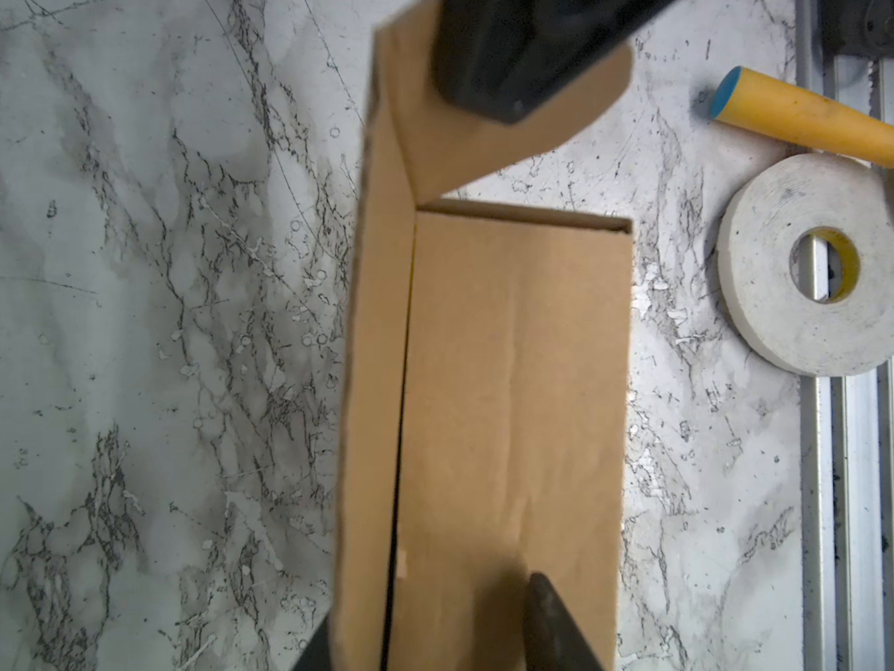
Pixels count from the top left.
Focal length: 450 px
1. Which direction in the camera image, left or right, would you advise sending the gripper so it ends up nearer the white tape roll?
right
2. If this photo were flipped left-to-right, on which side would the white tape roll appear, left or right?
left
